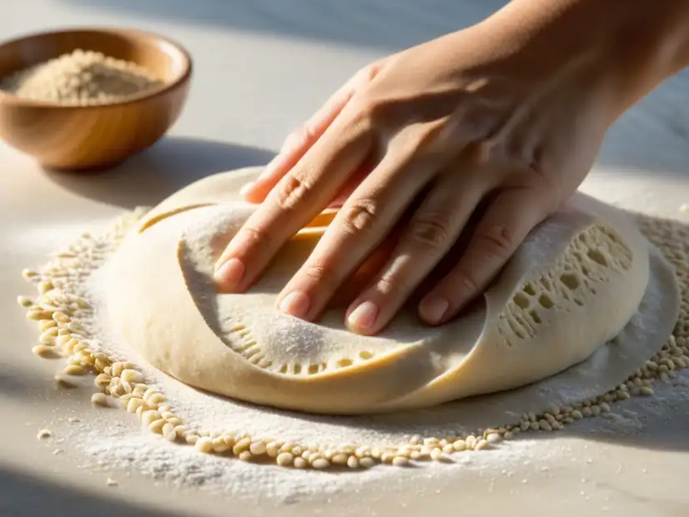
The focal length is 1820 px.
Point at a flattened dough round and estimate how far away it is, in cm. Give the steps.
Pixel: (387, 364)
Edges: (105, 304), (631, 313)
Size in pixels = √((631 − 105)² + (313 − 304)²) = 526 px
Actual size ≈ 20.0 cm
Distance = focal length × actual size / size in pixels = 1820 × 20.0 / 526 = 69.2 cm
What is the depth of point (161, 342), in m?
0.695
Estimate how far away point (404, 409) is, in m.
0.682
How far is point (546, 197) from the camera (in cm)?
71.6
